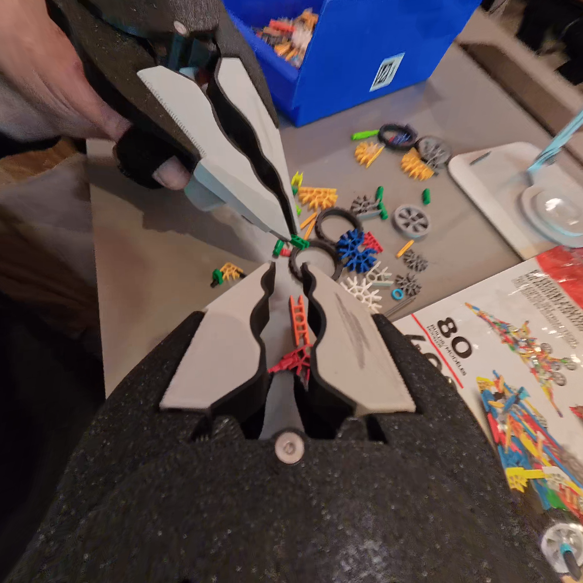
Input: Guess how far the point at (421, 197) is from the lens.
1: 26.2 centimeters
2: 52.8 centimeters
Output: 1
Input: Which one is more in the foreground, the point at (568, 527) or the point at (385, 397)?
1: the point at (568, 527)
2: the point at (385, 397)
Output: 2
Input: I need the actual distance from the point at (421, 197) to the point at (385, 397), not the on-screen one.
1: 62.6 centimeters
2: 96.9 centimeters
3: 40.4 centimeters
4: 26.1 centimeters
Output: 4
Input: Report the depth value at the point at (74, 305).
1: 120.0 centimeters
2: 25.9 centimeters
3: 55.8 centimeters
Output: 2
Input: Estimate the distance between the camera and the point at (304, 95).
1: 24.1 centimeters
2: 43.9 centimeters
Output: 1
Input: The point at (468, 49) is how far from the camera?
1: 29.9 centimeters
2: 43.6 centimeters
Output: 2
